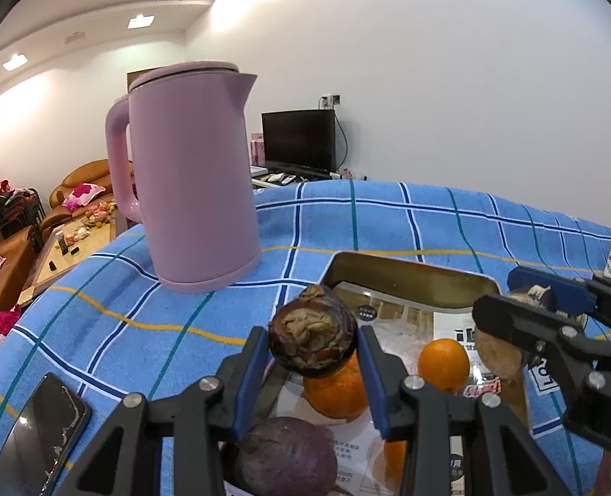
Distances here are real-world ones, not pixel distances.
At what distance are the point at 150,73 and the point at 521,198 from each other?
4.882ft

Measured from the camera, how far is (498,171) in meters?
1.05

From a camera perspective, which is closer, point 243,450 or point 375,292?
point 243,450

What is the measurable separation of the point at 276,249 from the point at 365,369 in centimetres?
25.2

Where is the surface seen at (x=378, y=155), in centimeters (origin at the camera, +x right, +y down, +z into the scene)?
(46.1, -59.3, 156.6)

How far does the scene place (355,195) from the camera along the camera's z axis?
1.191ft

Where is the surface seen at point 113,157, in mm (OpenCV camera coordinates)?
(-233, -115, 245)

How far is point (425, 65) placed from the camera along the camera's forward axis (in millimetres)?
1102

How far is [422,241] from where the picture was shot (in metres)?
0.31

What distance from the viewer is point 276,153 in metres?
2.07

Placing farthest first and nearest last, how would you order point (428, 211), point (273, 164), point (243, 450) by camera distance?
1. point (273, 164)
2. point (428, 211)
3. point (243, 450)

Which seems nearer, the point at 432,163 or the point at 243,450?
the point at 243,450

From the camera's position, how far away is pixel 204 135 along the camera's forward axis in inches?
8.11

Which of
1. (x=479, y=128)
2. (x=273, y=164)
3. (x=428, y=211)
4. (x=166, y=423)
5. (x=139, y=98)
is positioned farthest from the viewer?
(x=273, y=164)

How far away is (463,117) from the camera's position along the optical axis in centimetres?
108.5

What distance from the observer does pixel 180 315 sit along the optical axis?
0.22 m

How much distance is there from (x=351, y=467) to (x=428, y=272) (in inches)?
6.46

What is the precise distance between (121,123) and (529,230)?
588 millimetres

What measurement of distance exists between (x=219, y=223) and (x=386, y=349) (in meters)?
0.19

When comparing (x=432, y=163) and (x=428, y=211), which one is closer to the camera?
(x=428, y=211)

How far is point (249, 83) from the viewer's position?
8.67 inches

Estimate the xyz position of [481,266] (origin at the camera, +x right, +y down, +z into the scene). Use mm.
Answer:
(218, 19, 274)

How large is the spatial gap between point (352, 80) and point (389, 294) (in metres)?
1.71
